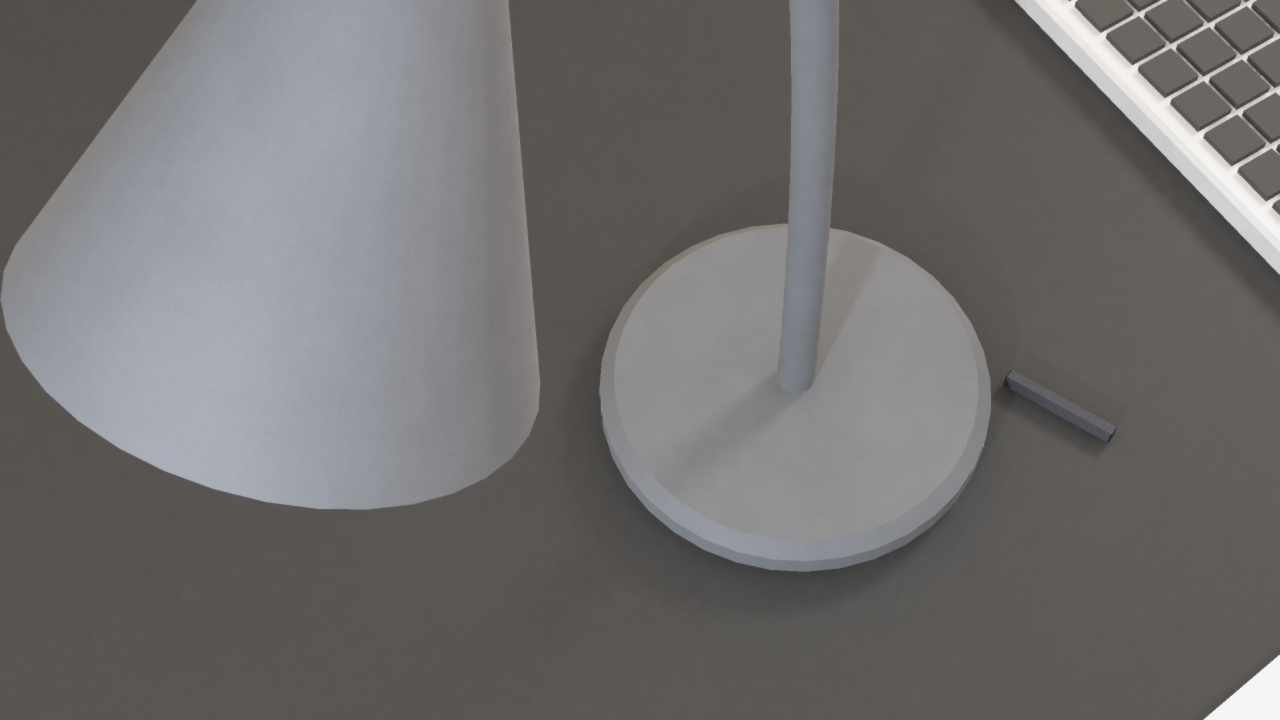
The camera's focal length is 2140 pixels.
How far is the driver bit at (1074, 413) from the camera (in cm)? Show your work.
True span ≈ 4.2 cm
Endpoints: (1006, 376), (1113, 435)
Span in pixels = √((1113 - 1006)² + (435 - 376)²) = 122 px
Distance from the camera = focal length · true span / span in pixels = 2140 · 4.2 / 122 = 73.7 cm
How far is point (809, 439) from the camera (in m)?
0.729
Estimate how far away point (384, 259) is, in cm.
37.3
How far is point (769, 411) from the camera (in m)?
0.735
